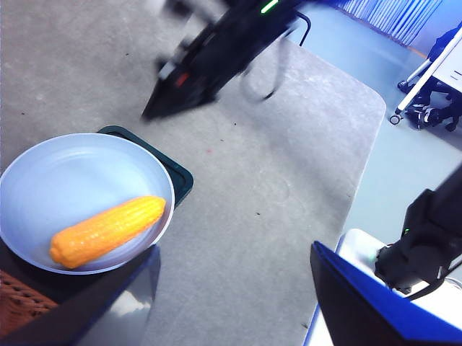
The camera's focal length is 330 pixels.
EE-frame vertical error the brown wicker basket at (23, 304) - down 0.142 m
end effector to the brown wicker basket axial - 0.129 m
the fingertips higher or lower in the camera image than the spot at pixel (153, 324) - higher
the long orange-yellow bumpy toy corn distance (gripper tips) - 0.298 m
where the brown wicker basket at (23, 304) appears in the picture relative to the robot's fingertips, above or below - below
